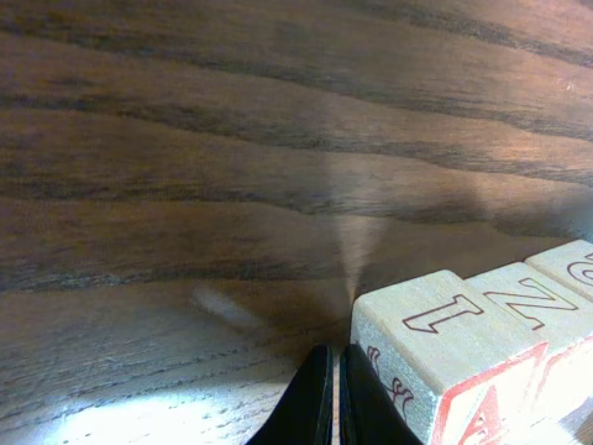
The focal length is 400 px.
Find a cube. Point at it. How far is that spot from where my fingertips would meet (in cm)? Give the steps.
Where the fingertips would meet: at (328, 365), depth ≈ 9.5 cm
Cube: at (455, 360), depth ≈ 7.7 cm
Ahead = object depth - fingertip depth = 7.7 - 9.5 = -1.8 cm
Right of the fingertips ≈ 2.4 cm
Down from the fingertips ≈ -0.7 cm
Total distance = √(ahead² + right² + down²) = √((-1.8)² + 2.4² + (-0.7)²) = 3.1 cm
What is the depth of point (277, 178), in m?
0.07
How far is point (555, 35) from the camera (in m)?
0.09
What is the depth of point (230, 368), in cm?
8.5
